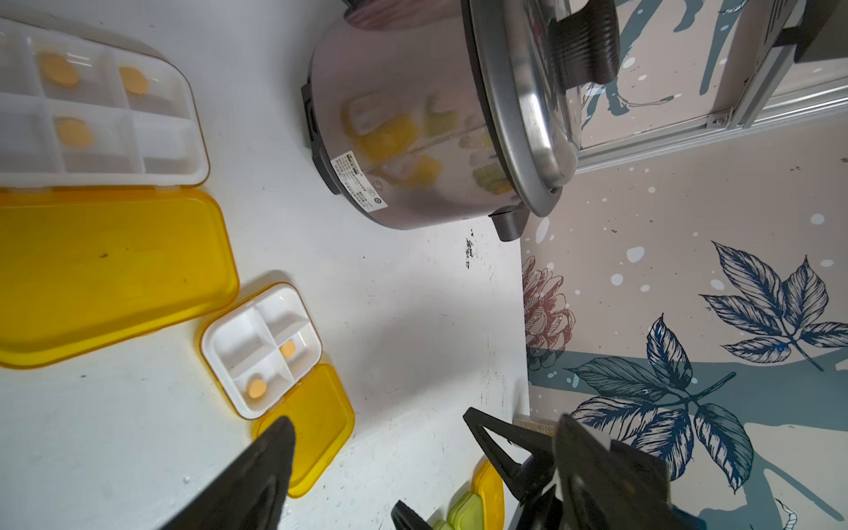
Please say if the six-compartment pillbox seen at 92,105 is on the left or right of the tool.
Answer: Going by the photo, left.
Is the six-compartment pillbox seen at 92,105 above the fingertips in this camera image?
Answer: Yes.
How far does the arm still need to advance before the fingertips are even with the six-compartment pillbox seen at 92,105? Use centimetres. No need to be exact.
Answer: 9 cm along the approach axis.
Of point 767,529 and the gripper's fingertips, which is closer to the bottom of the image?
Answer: Point 767,529 is nearer the bottom of the image than the gripper's fingertips.
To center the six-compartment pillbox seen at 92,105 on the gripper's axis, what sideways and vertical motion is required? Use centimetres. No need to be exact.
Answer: Move 15 cm left and 9 cm up.
